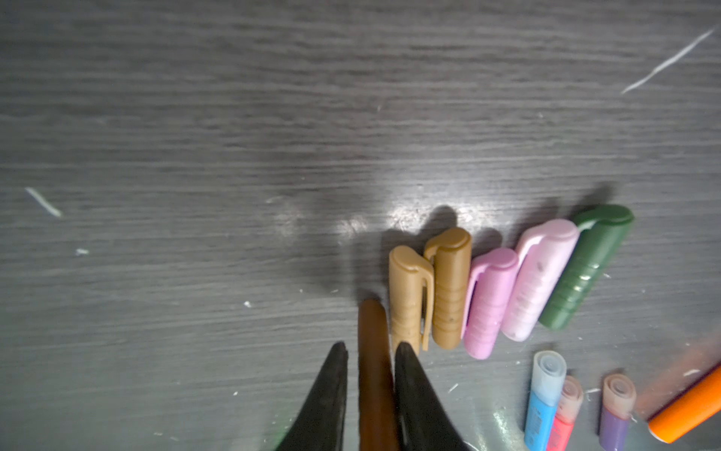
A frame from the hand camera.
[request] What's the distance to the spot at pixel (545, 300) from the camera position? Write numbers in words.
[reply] One hundred four millimetres
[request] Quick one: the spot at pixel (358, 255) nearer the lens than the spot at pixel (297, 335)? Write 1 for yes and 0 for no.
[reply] 1
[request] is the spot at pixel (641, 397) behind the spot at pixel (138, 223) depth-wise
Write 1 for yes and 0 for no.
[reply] 1
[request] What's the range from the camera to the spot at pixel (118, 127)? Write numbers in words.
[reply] Sixty-eight millimetres
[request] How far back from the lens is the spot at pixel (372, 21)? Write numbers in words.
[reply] Sixty-one millimetres
